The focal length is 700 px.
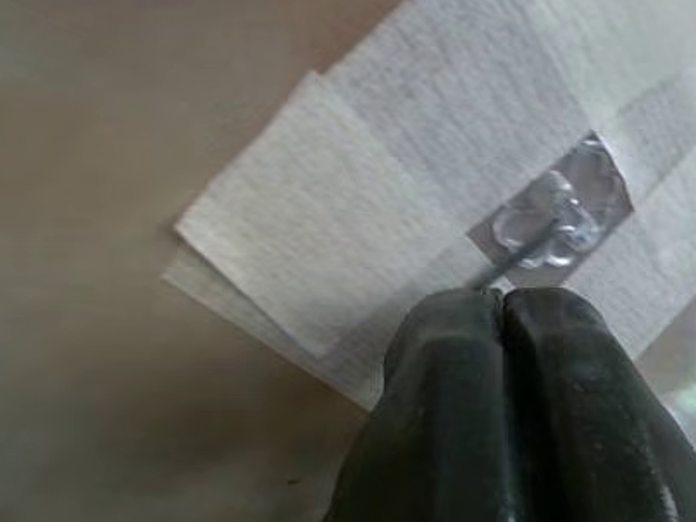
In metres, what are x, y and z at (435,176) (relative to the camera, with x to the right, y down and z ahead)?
(0.011, -0.011, 0.093)

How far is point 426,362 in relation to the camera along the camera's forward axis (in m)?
0.08

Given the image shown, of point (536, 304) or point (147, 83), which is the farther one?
point (536, 304)

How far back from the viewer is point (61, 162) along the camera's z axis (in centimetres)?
7.2

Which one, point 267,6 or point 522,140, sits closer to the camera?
point 267,6

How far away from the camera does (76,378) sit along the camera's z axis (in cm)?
8.4

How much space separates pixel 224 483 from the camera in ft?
0.33

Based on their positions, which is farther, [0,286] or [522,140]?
[522,140]

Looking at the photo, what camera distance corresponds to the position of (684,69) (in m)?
0.10

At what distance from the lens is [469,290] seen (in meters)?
0.10

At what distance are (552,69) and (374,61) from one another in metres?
0.03

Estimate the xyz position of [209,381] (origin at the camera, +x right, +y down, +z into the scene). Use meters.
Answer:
(-0.018, 0.016, 0.091)

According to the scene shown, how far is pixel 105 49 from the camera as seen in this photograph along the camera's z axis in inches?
2.72

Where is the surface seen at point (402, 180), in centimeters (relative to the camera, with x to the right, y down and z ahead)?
(0.7, -1.1, 9.2)

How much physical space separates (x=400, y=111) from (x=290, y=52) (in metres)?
0.02

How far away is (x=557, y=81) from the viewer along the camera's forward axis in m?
0.09

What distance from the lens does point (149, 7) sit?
2.71 inches

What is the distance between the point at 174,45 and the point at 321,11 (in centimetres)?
1.6

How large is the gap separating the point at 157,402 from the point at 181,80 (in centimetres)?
4.0

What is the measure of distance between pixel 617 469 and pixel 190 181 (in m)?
0.05
